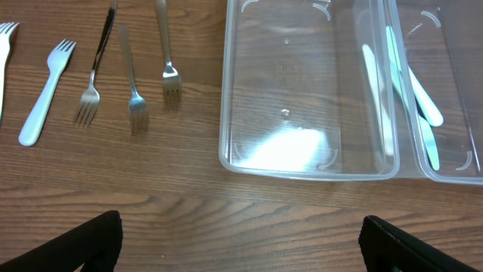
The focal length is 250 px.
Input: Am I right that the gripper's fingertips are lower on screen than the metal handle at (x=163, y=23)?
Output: Yes.
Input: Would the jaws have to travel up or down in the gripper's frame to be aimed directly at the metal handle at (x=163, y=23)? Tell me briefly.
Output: It's up in the gripper's frame.
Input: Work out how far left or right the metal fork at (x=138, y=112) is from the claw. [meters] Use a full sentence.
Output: The lateral move that lines the hand up with the metal fork at (x=138, y=112) is 0.142 m to the left.
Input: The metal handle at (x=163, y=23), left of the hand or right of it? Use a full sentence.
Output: With the gripper as reference, the metal handle at (x=163, y=23) sits to the left.
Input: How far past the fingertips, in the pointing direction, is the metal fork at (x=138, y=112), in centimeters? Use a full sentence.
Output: Projected onto the approach axis, the distance from the fingertips to the metal fork at (x=138, y=112) comes to 24.4 cm.
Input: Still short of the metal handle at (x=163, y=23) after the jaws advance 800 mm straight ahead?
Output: No
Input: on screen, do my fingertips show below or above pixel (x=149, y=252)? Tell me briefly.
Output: The fingertips appear above pixel (x=149, y=252) in the picture.
